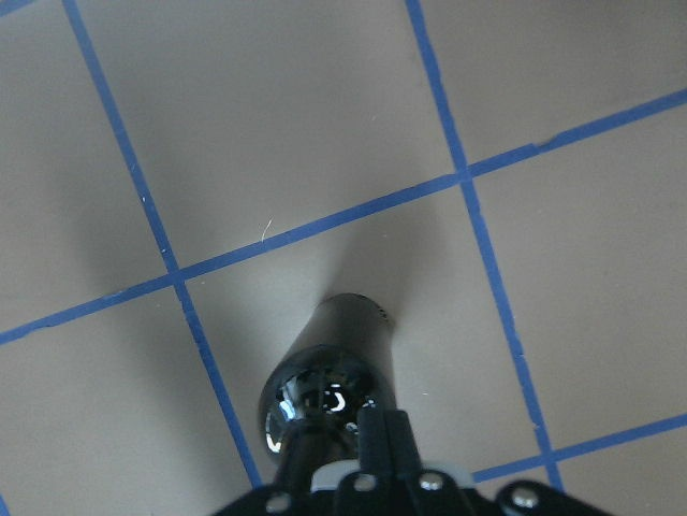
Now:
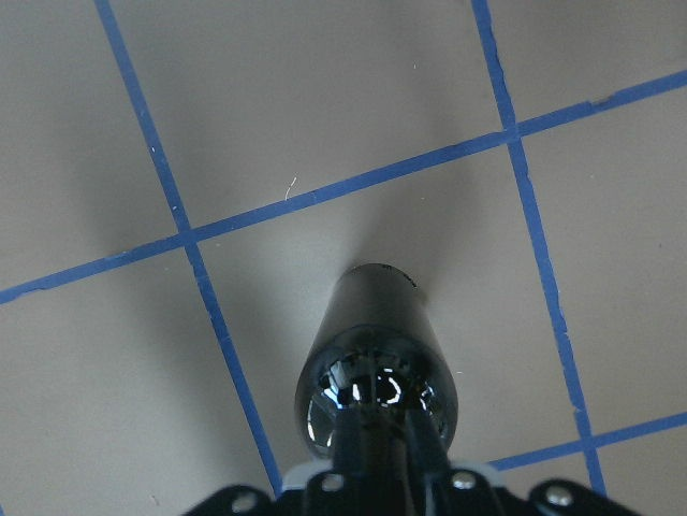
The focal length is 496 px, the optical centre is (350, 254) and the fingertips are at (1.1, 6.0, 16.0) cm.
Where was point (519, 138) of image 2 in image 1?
[470, 178]
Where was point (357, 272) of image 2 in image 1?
[330, 302]
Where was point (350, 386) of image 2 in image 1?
[302, 399]
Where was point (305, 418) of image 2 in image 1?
[263, 429]
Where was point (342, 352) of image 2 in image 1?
[298, 369]
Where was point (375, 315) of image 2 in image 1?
[333, 338]
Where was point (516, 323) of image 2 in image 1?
[476, 346]
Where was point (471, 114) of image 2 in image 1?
[426, 159]
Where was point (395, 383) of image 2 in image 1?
[340, 396]
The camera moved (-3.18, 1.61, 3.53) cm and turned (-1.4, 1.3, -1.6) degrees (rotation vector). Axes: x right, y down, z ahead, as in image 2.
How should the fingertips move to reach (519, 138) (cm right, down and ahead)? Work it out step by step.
Match in image 1: (470, 178)
Lens distortion: small
Without the rotation = (470, 178) rotated by (1.4, -1.3, 1.6) degrees = (461, 169)
Parallax in x = 461 - 519 = -58 px
Pixels from centre = 461 - 350 = 111 px
Depth = (focal length * move right - pixels from centre * move ahead) / parallax = (496 * (-3.18) - 111 * 3.53) / (-58) = (-1577.28 - 391.83) / (-58) = -1969.11 / (-58) = 34.0 cm
Right of the camera = (x - centre x) * depth / focal length = (519 - 350) * 34.0 / 496 = 11.6 cm
Down from the camera = (y - centre y) * depth / focal length = (138 - 254) * 34.0 / 496 = -8.0 cm
Offset = (right, down, depth) - fingertips = (11.6, -8.0, 34.0) - (1.1, 6.0, 16.0) = (10.5, -14.0, 18.0) cm
Would the fingertips close on that exact spot? no
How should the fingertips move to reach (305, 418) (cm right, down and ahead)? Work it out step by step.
Match in image 1: (263, 429)
Lens distortion: small
Without the rotation = (263, 429) rotated by (1.4, -1.3, 1.6) degrees = (247, 414)
Parallax in x = 247 - 305 = -58 px
Pixels from centre = 247 - 350 = -103 px
Depth = (focal length * move right - pixels from centre * move ahead) / parallax = (496 * (-3.18) - (-103) * 3.53) / (-58) = (-1577.28 - (-363.59)) / (-58) = -1213.69 / (-58) = 20.9 cm
Right of the camera = (x - centre x) * depth / focal length = (305 - 350) * 20.9 / 496 = -1.9 cm
Down from the camera = (y - centre y) * depth / focal length = (418 - 254) * 20.9 / 496 = 6.9 cm
Offset = (right, down, depth) - fingertips = (-1.9, 6.9, 20.9) - (1.1, 6.0, 16.0) = (-3.0, 0.9, 4.9) cm
Would the fingertips close on that exact spot? no
